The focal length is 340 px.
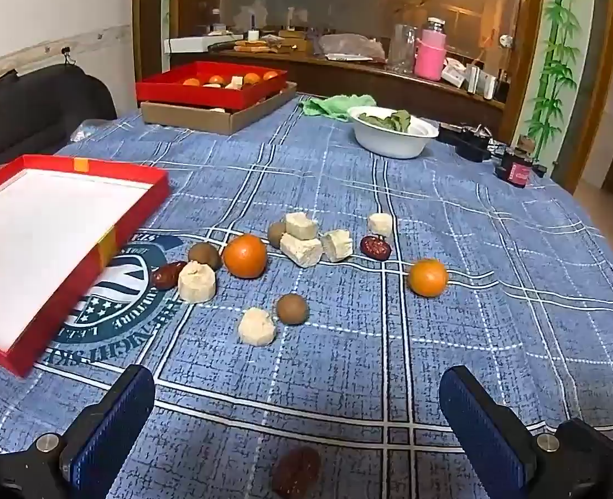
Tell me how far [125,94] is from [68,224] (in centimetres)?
152.9

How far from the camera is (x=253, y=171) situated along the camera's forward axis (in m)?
0.411

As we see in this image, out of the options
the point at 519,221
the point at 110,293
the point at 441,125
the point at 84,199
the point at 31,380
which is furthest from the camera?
the point at 441,125

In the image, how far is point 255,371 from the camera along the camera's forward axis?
0.196m

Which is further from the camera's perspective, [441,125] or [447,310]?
[441,125]

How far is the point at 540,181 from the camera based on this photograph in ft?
1.754

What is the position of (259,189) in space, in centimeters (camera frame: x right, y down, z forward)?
(-5.3, -6.9, 38.3)

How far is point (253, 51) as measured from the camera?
966mm

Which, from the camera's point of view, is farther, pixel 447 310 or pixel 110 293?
pixel 447 310

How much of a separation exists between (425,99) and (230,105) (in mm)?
579

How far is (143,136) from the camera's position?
507mm

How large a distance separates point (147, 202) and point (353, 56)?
2.958 feet

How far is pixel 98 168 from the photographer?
1.170 ft

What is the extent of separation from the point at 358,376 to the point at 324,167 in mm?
303

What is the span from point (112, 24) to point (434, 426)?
189.9 cm

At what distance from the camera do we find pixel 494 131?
2.687 feet

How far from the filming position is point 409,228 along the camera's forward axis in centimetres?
34.2

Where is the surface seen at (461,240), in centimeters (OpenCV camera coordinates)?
(16.6, -1.1, 34.0)

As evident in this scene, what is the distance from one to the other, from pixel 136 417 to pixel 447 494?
0.518ft

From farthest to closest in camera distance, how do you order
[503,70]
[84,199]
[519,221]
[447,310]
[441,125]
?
1. [503,70]
2. [441,125]
3. [519,221]
4. [84,199]
5. [447,310]

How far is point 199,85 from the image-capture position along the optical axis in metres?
0.573

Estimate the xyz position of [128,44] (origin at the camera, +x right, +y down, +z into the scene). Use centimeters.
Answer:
(-89.3, -107.6, 134.2)

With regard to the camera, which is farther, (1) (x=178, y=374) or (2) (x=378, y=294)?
(2) (x=378, y=294)
